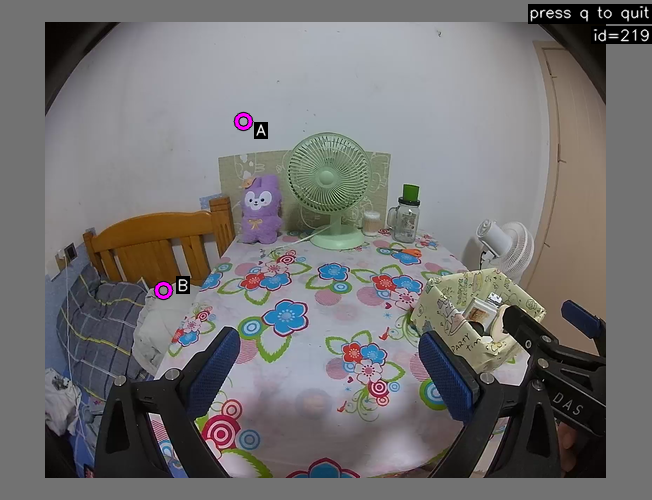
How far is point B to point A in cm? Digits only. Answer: 60.5
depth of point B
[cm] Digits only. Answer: 53.5
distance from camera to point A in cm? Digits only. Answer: 55.0
